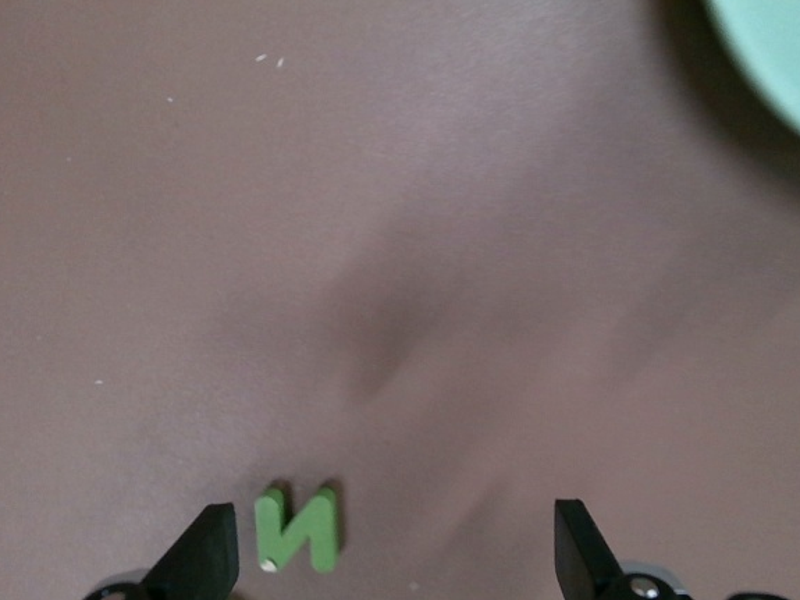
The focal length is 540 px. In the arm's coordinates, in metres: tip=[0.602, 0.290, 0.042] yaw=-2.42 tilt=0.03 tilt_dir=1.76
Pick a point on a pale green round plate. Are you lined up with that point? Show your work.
Pale green round plate: at (797, 34)
Spot straight below the gripper: (404, 449)
Offset right in the image ≈ 0.137 m
Offset up in the image ≈ 0.151 m
Image right, in the arm's axes = (cos(yaw), sin(yaw)) = (cos(-2.42), sin(-2.42)) = (-0.751, -0.661)
Image up, in the arm's axes = (-sin(yaw), cos(yaw)) = (0.661, -0.751)
Move = offset right × image right + offset up × image up = 0.137 × (-0.751, -0.661) + 0.151 × (0.661, -0.751) = (-0.003, -0.204) m
Goal = tip + move = (0.602, 0.290) + (-0.003, -0.204) = (0.599, 0.086) m
Distance to move = √((-0.003)² + (-0.204)²) = 0.204 m
Lined up (within 0.02 m)? 0.204 ≥ 0.02, so no
